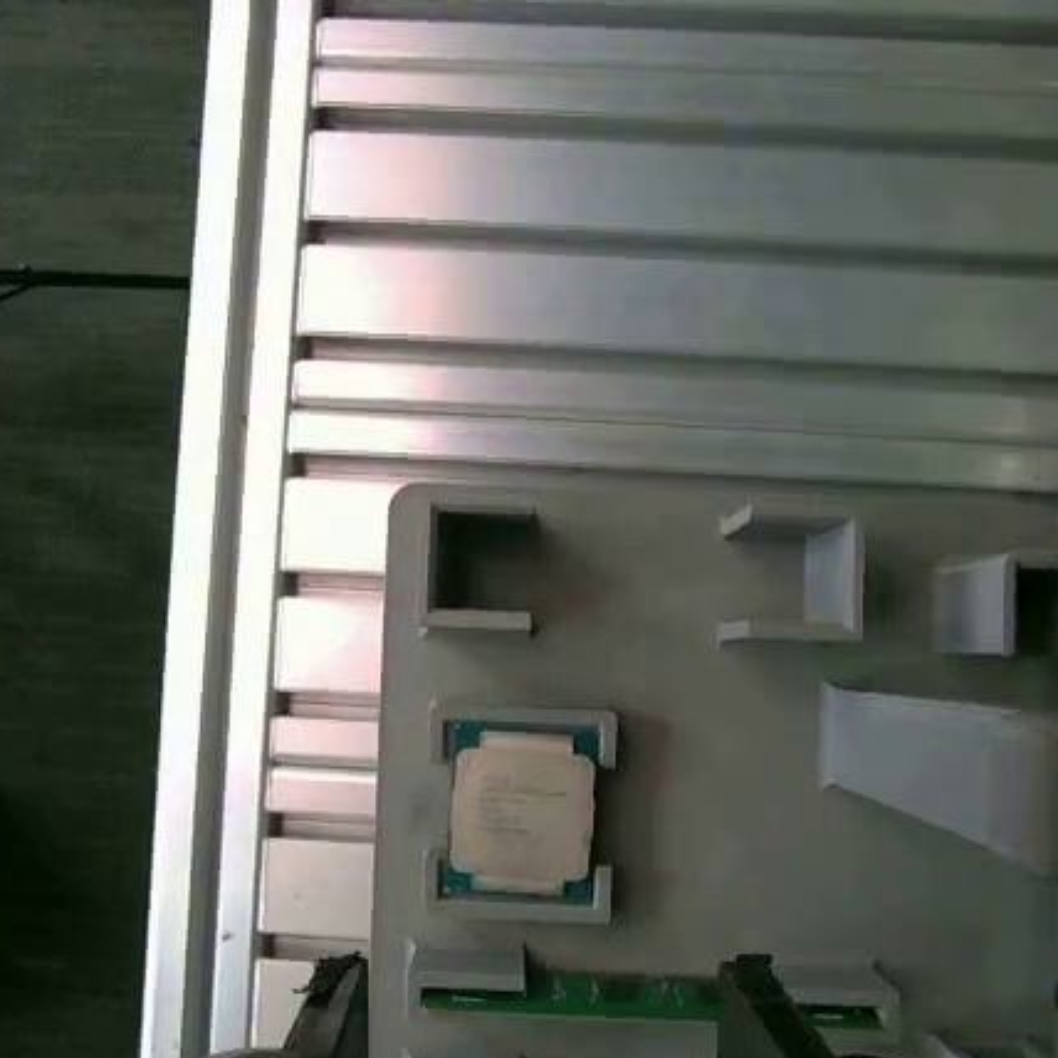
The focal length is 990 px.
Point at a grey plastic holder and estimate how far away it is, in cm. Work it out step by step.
Location: (1039, 789)
Endpoints: (993, 850), (1009, 708)
Span in pixels = √((1009 - 993)² + (850 - 708)²) = 143 px
Real span ≈ 2.7 cm
Depth = focal length · real span / span in pixels = 990 · 2.7 / 143 = 18.7 cm
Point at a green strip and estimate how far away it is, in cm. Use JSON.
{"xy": [554, 994], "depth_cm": 29.5}
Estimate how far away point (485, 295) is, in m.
0.328
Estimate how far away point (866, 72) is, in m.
0.327
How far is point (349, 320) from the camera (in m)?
0.329
